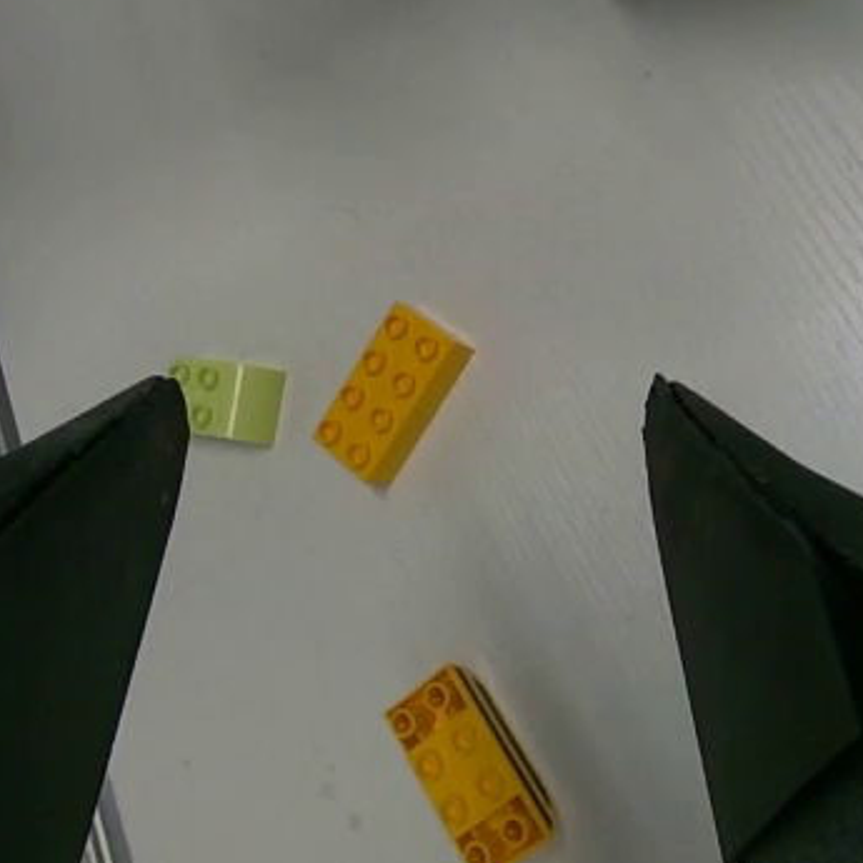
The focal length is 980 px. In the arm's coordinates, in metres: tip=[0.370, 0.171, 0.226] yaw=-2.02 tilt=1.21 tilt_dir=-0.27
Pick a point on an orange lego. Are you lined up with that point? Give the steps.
Orange lego: at (401, 378)
Going straight down, the gripper lands at: (693, 503)
Error right in the picture ≈ -0.104 m
Error up in the picture ≈ 0.048 m
Picture right, in the arm's axes = (cos(yaw), sin(yaw)) = (cos(-2.02), sin(-2.02)) = (-0.434, -0.901)
Picture up, in the arm's axes = (-sin(yaw), cos(yaw)) = (0.901, -0.434)
Move = error right × picture right + error up × picture up = -0.104 × (-0.434, -0.901) + 0.048 × (0.901, -0.434) = (0.088, 0.073) m
Goal = tip + move = (0.370, 0.171) + (0.088, 0.073) = (0.458, 0.244) m
Distance to move = √(0.088² + 0.073²) = 0.114 m
Lined up (within 0.02 m)? 0.114 ≥ 0.02, so no
